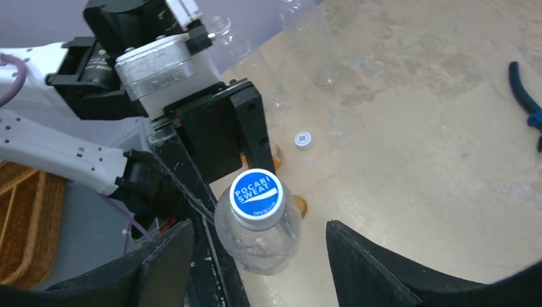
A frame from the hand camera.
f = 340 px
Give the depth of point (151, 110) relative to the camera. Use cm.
23.8 centimeters.
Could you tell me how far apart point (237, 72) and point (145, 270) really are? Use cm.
52.3 centimeters.
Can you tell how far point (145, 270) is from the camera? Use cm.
8.2 centimeters.
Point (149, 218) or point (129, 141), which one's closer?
Point (149, 218).
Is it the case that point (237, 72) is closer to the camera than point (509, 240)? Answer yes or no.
No.
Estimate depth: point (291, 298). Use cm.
47.4 centimeters.
